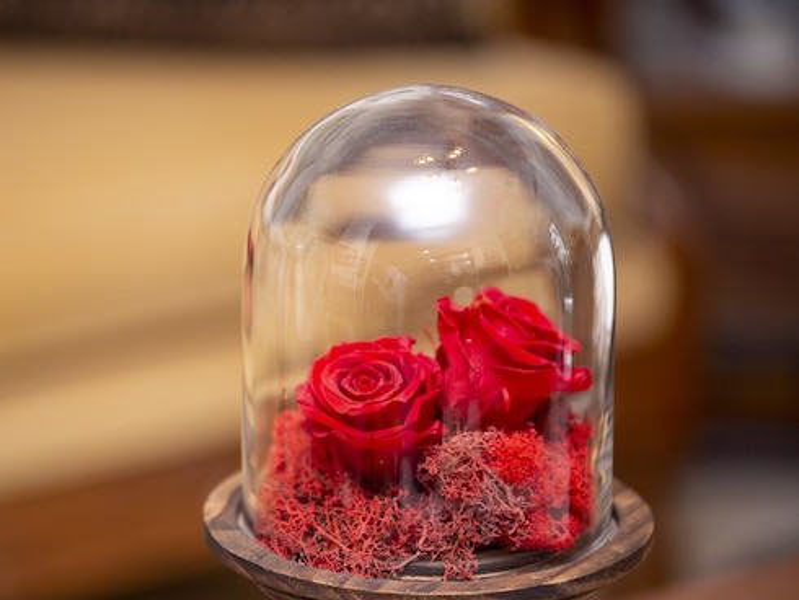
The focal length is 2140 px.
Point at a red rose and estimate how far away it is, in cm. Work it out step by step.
Location: (501, 361)
Edges: (439, 338), (586, 388)
Size in the image = √((586 - 439)² + (388 - 338)²) = 155 px
Physical size ≈ 5.6 cm
Distance = focal length × physical size / size in the image = 2140 × 5.6 / 155 = 77.3 cm
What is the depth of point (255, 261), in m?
0.860
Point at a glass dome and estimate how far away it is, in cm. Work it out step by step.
Location: (429, 339)
Edges: (419, 569), (434, 90)
Size in the image = √((434 - 419)² + (569 - 90)²) = 479 px
Physical size ≈ 18.1 cm
Distance = focal length × physical size / size in the image = 2140 × 18.1 / 479 = 80.9 cm
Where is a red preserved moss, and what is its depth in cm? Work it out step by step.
Location: (431, 506)
Edges: (255, 519), (591, 489)
Size in the image = √((591 - 255)² + (519 - 489)²) = 337 px
Physical size ≈ 12.2 cm
Distance = focal length × physical size / size in the image = 2140 × 12.2 / 337 = 77.5 cm
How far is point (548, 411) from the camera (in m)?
0.793
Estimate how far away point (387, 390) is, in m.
0.768
